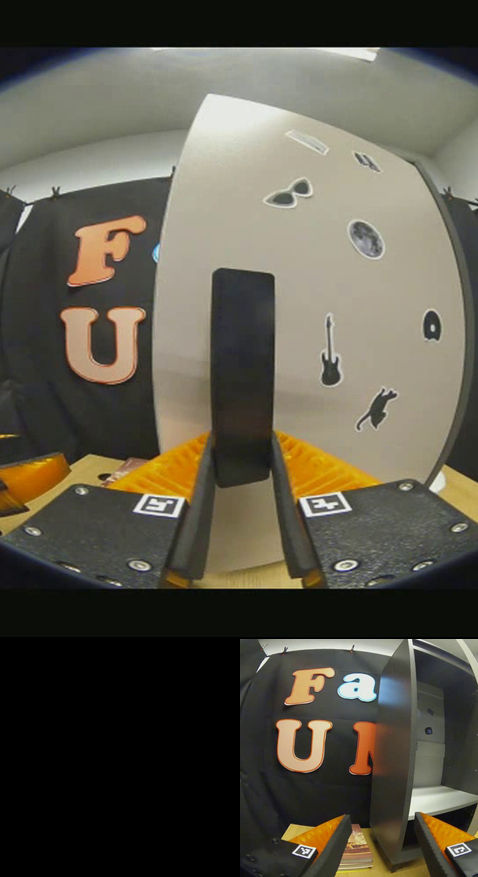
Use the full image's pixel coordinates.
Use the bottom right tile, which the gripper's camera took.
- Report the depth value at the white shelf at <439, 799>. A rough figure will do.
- I'd say 39 cm.
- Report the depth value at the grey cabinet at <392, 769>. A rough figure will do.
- I'd say 37 cm.
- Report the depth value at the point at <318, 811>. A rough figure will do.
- I'd say 71 cm.
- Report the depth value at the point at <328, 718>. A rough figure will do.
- I'd say 70 cm.
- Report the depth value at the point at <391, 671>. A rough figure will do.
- I'd say 43 cm.
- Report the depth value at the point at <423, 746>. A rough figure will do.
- I'd say 59 cm.
